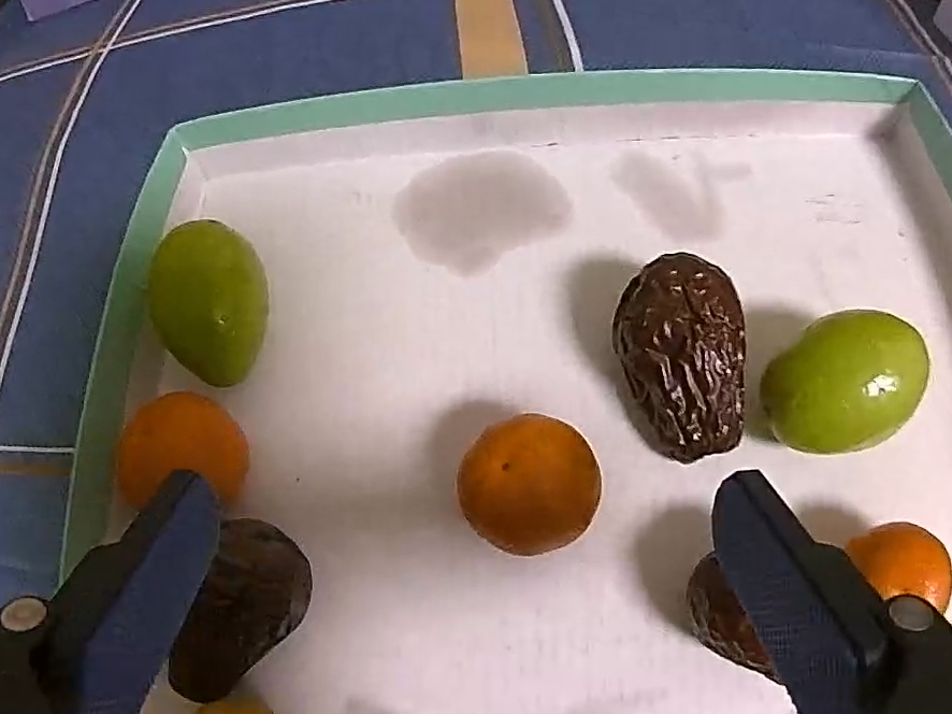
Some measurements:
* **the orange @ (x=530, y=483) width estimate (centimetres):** 3.6
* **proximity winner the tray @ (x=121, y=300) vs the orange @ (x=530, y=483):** orange
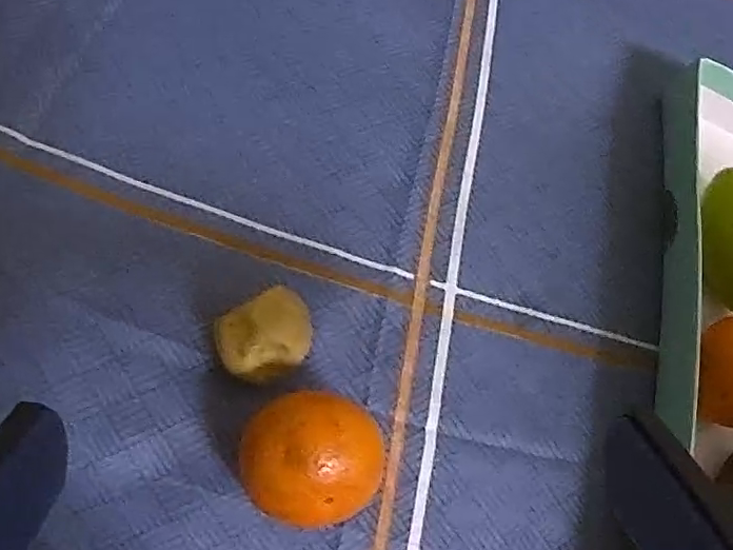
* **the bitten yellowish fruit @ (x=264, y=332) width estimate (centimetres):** 2.6
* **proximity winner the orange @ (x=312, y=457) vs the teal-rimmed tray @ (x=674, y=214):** orange
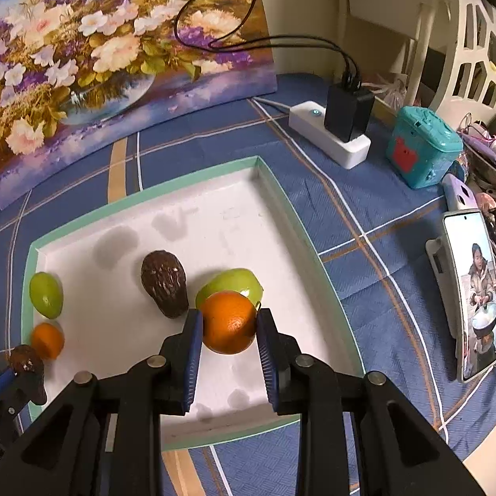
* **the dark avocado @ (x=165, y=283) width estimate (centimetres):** 3.5
